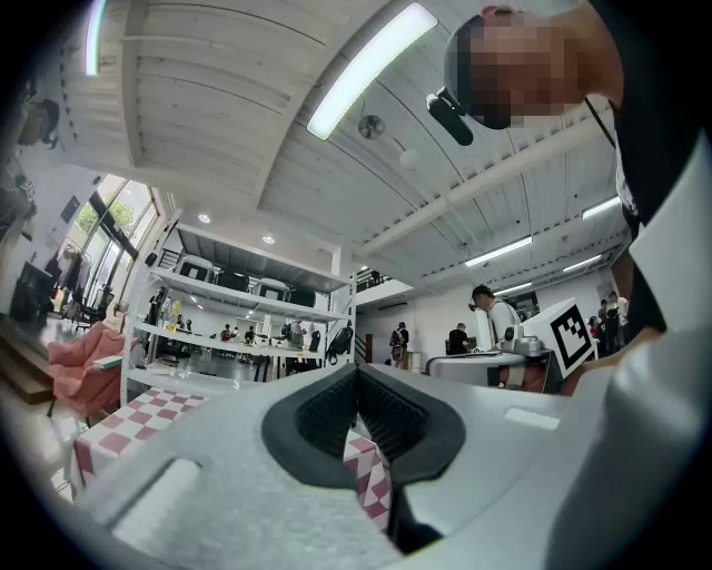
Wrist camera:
The distance from the camera to the spot at 403,189 is 220 cm.
Of the spot at 367,209 and the spot at 492,175, the more remote from the camera is the spot at 367,209.
The spot at 349,290 appears at a camera distance of 290 cm.
Going straight from the spot at 247,278 to the spot at 403,189 covers 233 cm.
The camera's distance to the spot at 247,278 comes out to 160 cm.
From the camera, the spot at 417,325 is more distant than the spot at 272,186 by 365 cm.
As the crow flies, the spot at 349,290 to the spot at 492,175 is 277 cm.
In the real scene, the spot at 272,186 and the spot at 367,209 are separated by 152 cm, point to point.
